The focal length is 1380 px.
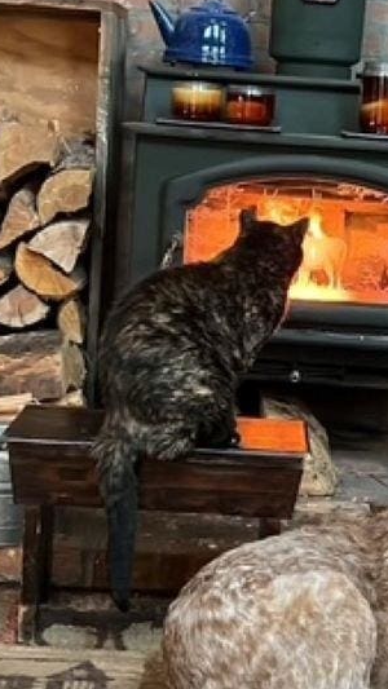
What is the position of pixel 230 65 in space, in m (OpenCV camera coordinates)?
(0.09, -0.66, 3.21)

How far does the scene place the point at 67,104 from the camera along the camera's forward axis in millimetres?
3622

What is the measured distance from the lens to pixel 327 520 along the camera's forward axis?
265cm

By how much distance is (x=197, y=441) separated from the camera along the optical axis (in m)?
2.37

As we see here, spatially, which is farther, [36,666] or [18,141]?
[18,141]

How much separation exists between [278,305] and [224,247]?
602 millimetres

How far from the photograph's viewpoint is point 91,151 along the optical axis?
3393mm

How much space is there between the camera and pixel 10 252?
3363mm

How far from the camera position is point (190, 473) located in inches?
93.5

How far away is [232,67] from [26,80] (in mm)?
668

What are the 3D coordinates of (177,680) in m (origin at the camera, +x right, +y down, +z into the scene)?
(-0.02, 0.50, 2.10)

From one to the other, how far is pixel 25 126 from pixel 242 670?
170cm

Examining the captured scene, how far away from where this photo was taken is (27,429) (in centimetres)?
246

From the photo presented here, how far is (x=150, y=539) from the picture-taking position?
2.77m

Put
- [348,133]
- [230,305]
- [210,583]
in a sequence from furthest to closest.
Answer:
1. [348,133]
2. [230,305]
3. [210,583]

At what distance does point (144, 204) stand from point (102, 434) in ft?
2.68

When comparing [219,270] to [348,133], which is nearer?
[219,270]

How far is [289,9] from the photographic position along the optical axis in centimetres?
320

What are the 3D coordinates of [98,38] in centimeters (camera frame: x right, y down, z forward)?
(-24, -78, 347)

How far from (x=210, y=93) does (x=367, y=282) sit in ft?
1.81

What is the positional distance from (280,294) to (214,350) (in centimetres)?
20

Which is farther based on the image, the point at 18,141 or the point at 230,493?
the point at 18,141

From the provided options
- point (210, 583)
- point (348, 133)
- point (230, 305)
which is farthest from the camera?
point (348, 133)
